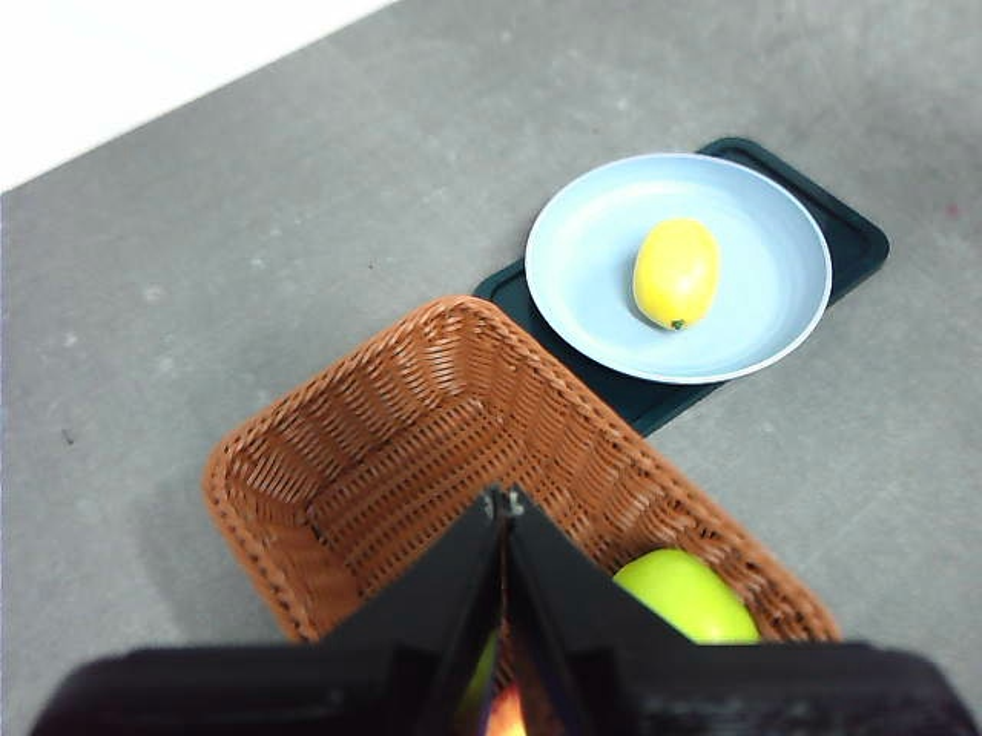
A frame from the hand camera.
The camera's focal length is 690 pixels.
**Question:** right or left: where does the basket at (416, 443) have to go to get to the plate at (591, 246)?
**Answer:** right

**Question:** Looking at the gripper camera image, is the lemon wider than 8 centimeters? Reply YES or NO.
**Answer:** NO

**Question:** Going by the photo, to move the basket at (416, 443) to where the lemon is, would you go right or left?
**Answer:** right

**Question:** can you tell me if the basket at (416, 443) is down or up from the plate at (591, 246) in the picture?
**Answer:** down

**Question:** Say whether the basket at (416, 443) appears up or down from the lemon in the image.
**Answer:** down

